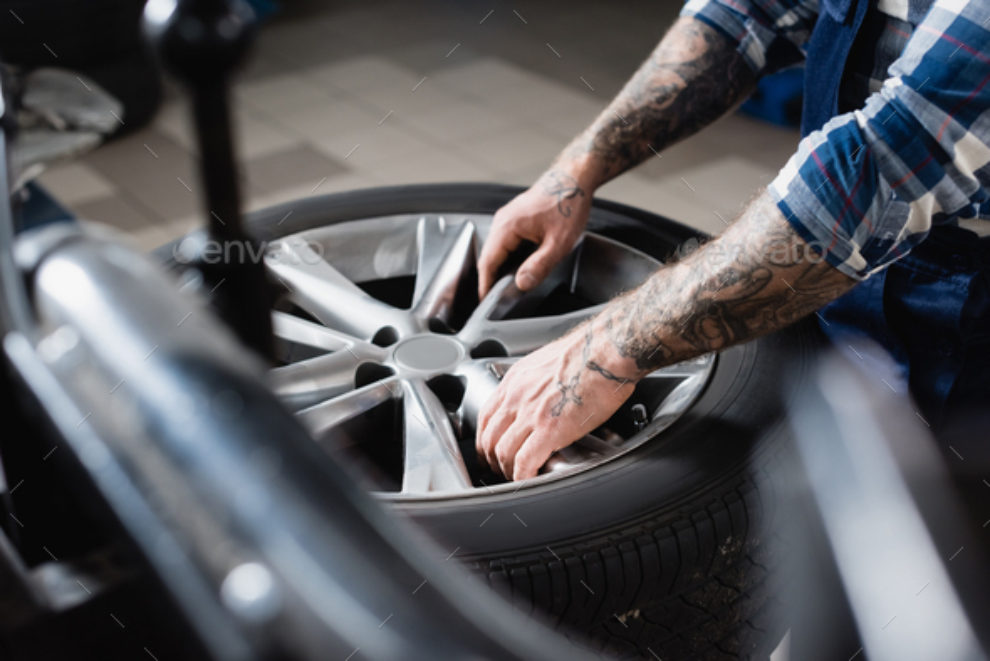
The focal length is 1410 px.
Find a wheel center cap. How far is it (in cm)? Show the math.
Position in the image: (428, 353)
Opposite edges: (395, 354), (462, 351)
Span in pixels = √((462 − 395)² + (354 − 351)²) = 67 px
Physical span ≈ 6.4 cm
Distance = focal length × physical span ÷ span in pixels = 1410 × 6.4 ÷ 67 = 134.7 cm
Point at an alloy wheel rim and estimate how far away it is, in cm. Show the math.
Position in the image: (445, 344)
Opposite edges: (274, 314), (703, 388)
Span in pixels = √((703 − 274)² + (388 − 314)²) = 435 px
Physical span ≈ 42.5 cm
Distance = focal length × physical span ÷ span in pixels = 1410 × 42.5 ÷ 435 = 137.8 cm
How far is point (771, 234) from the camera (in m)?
1.10
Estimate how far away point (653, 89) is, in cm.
144.0
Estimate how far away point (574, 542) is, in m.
1.05
